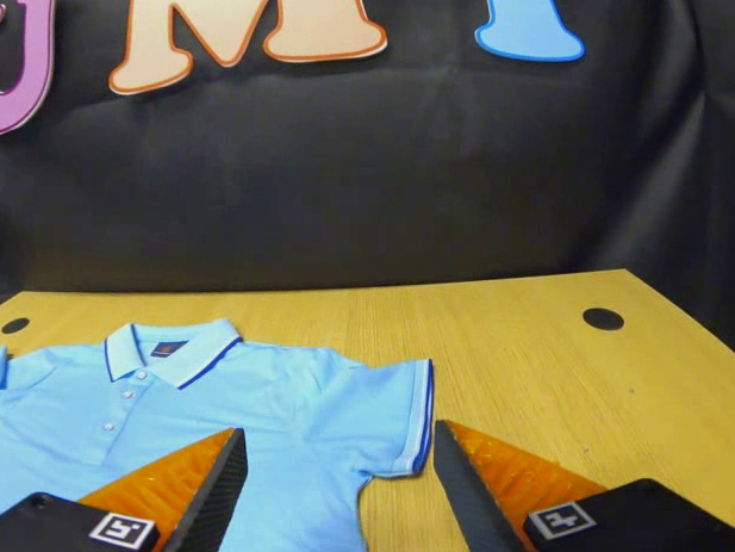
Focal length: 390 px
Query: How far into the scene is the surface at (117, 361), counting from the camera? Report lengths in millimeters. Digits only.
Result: 345
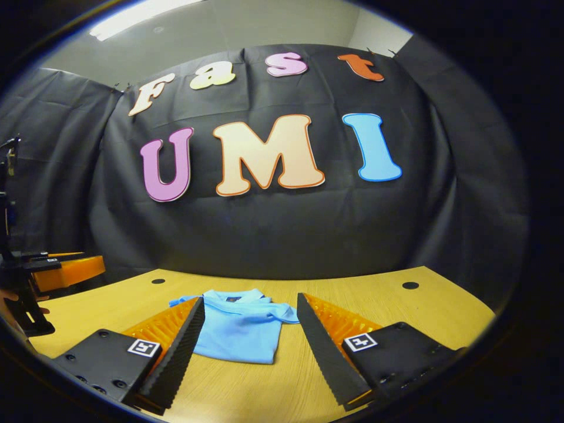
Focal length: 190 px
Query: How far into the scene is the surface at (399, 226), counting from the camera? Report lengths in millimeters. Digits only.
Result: 563
